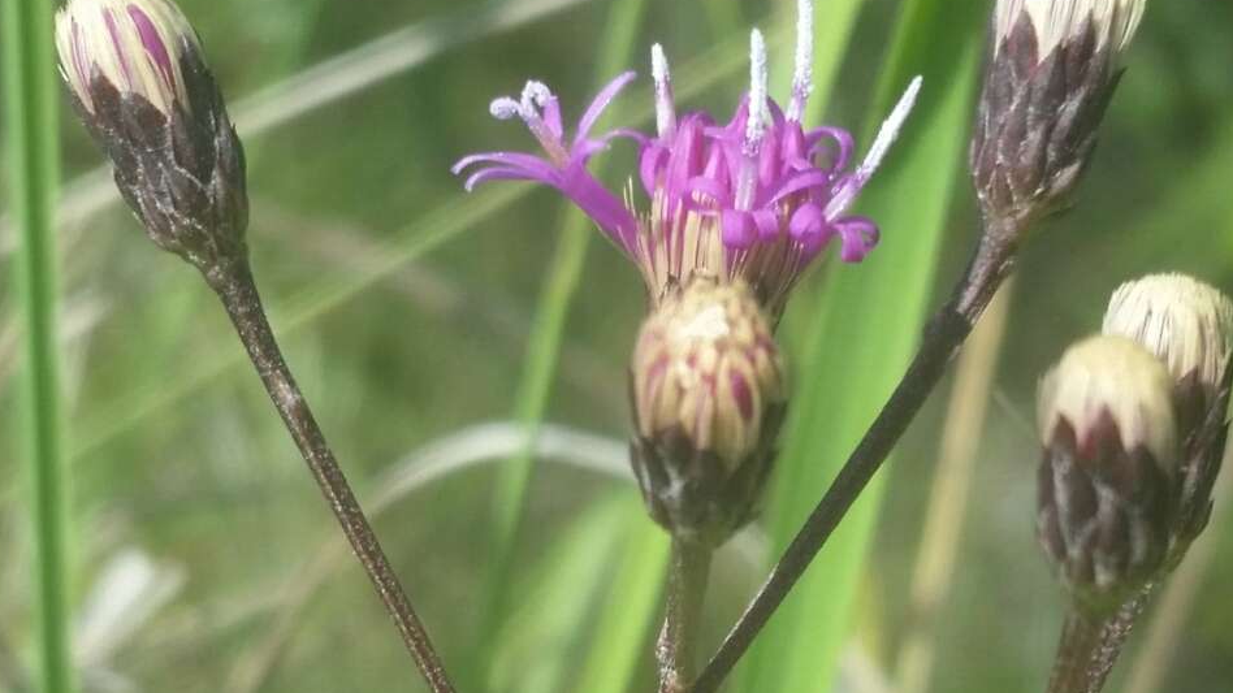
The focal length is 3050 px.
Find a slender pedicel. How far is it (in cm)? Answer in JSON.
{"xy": [210, 232], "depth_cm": 14.5}
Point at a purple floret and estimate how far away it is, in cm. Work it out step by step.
Pixel: (712, 176)
Edge pixels: (461, 159), (860, 186)
Size in the image = sqrt((860 - 461)**2 + (186 - 159)**2) = 400 px
Actual size ~ 1.9 cm
Depth = focal length * actual size / size in the image = 3050 * 1.9 / 400 = 14.5 cm
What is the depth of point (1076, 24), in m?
0.144
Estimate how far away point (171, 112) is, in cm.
14.6
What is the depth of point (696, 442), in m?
0.128
